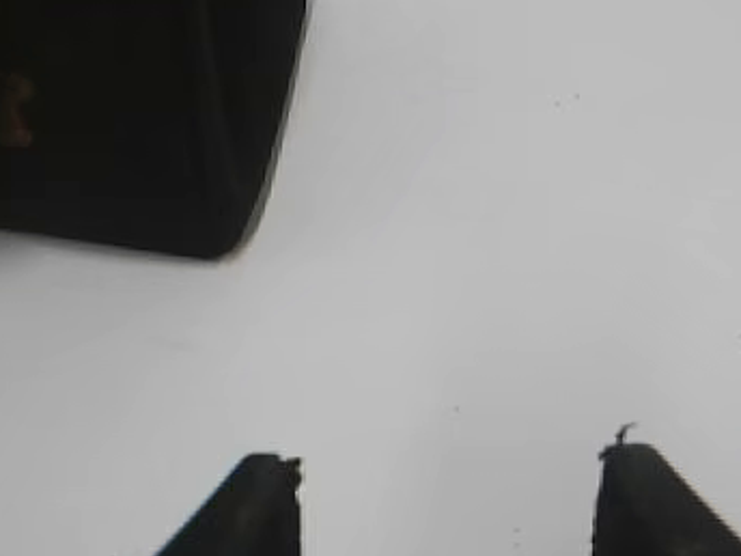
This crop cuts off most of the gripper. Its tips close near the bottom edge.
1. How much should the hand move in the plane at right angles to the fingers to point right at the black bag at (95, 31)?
left by 106 mm, up by 17 mm
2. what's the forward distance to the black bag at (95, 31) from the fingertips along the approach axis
239 mm
